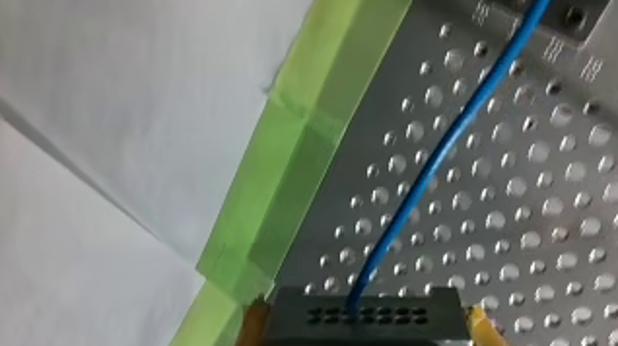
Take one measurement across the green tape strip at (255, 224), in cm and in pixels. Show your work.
Real span ~ 4.7 cm
Edge pixels: (223, 208), (290, 241)
Apparent span = sqrt((290 - 223)**2 + (241 - 208)**2) = 75 px
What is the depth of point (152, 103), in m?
0.36
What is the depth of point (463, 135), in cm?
29.9
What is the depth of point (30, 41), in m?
0.40
